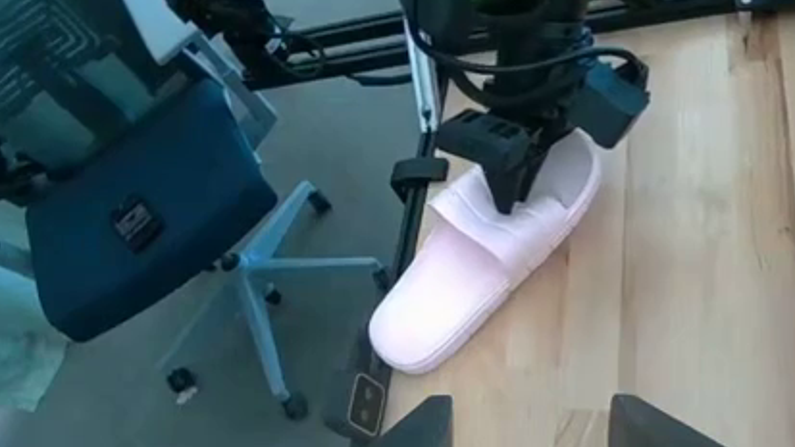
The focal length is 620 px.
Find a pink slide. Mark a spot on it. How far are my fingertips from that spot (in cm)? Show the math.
Where the fingertips would meet: at (539, 413), depth ≈ 10.9 cm
Pink slide: at (487, 247), depth ≈ 51.3 cm
Ahead = object depth - fingertip depth = 51.3 - 10.9 = 40.4 cm
Right of the fingertips ≈ -0.3 cm
Down from the fingertips ≈ -6.8 cm
Distance = sqrt(ahead^2 + right^2 + down^2) = sqrt(40.4^2 + (-0.3)^2 + (-6.8)^2) = 41.0 cm
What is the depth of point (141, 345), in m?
1.728
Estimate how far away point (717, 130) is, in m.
0.560
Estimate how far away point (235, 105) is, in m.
1.304
